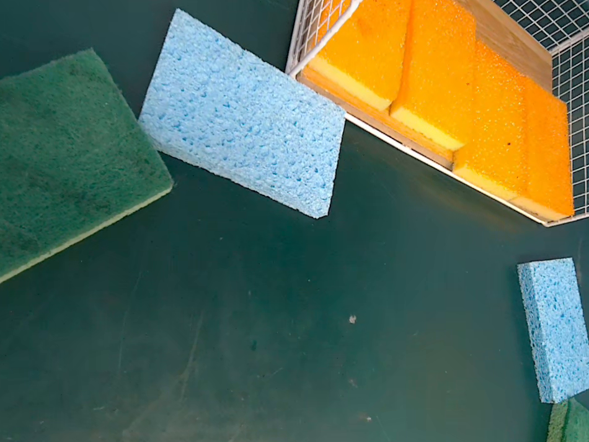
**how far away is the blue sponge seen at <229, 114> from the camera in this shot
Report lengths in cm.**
The depth of the blue sponge seen at <229, 114> is 23.8 centimetres.

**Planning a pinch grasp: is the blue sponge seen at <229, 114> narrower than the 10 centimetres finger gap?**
yep

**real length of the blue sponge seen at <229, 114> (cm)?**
A ruler laid along the blue sponge seen at <229, 114> would read about 11.5 centimetres.

